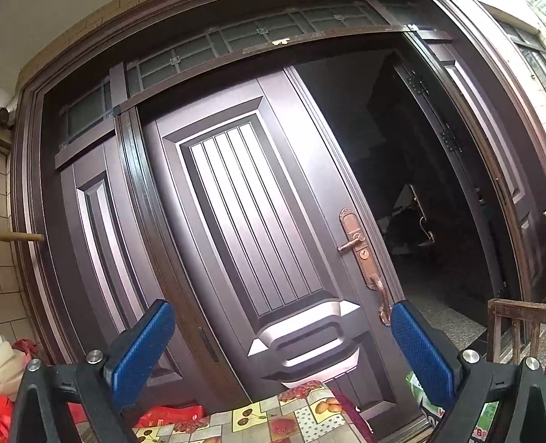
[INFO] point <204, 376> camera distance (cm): 83.3
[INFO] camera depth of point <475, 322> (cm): 147.7
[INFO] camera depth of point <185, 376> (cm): 94.5
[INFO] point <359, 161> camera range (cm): 215.1
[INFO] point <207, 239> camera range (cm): 104.2
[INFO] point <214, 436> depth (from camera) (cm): 57.3
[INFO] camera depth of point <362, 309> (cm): 100.8
